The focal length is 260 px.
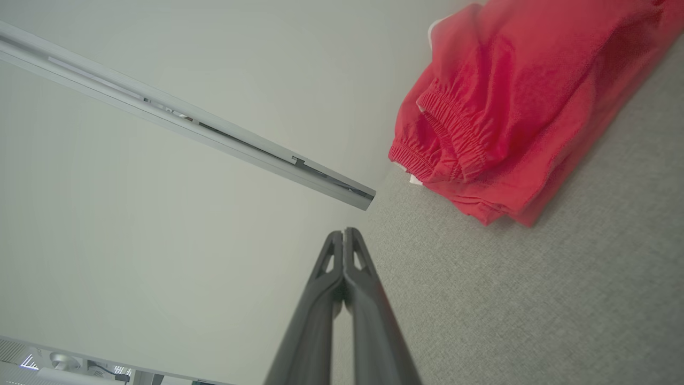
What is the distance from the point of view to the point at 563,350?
0.434ft

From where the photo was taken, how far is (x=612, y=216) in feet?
0.433

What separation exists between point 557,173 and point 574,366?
0.107 meters

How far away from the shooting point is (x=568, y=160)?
0.157 meters

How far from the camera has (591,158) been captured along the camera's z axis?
0.494 ft

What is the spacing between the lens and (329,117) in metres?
0.545

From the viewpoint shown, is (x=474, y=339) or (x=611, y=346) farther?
(x=474, y=339)

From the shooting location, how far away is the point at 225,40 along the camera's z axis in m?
0.461

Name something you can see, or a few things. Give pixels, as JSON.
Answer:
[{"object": "garment", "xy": [513, 106]}]

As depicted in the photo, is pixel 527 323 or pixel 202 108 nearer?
pixel 527 323

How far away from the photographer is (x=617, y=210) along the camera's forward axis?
0.131 metres

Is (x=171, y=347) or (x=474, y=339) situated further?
(x=171, y=347)

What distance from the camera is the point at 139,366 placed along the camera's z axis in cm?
81.5

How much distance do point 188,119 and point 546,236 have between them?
566 millimetres

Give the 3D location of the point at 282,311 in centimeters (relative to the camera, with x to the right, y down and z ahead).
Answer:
(-17.4, 36.1, 78.3)

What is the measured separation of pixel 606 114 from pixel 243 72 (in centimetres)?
51.5

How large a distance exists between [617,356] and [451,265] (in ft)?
0.383

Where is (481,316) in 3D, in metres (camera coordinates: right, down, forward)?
(0.099, 0.088, 0.182)
